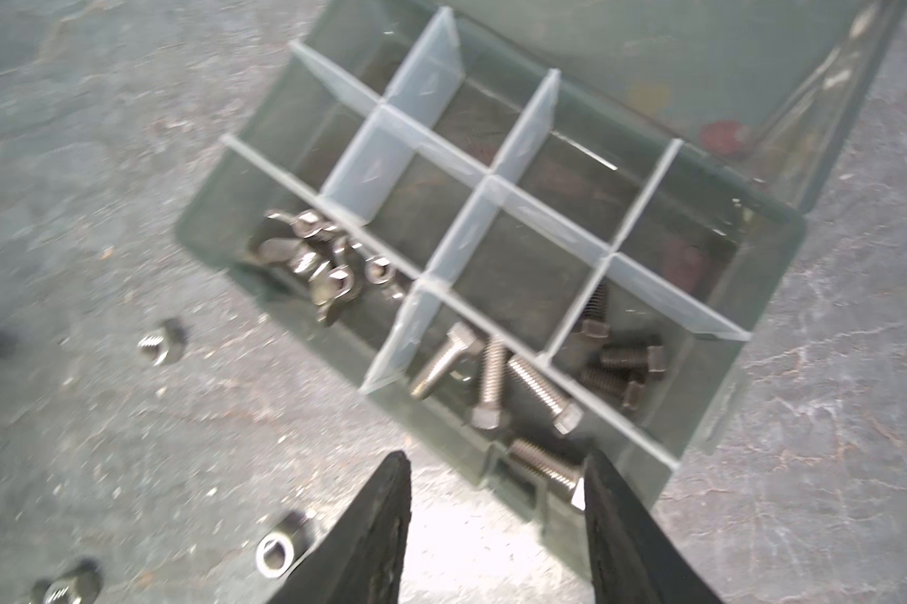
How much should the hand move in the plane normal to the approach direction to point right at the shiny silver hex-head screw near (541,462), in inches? 1.1 to the right, 3.6 down
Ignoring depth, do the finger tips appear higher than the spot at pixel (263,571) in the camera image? yes
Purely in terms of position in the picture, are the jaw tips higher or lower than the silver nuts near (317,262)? lower
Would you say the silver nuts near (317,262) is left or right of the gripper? left
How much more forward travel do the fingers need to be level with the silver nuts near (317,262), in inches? 5.9
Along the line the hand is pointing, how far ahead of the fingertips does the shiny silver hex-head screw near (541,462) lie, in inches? 2.9
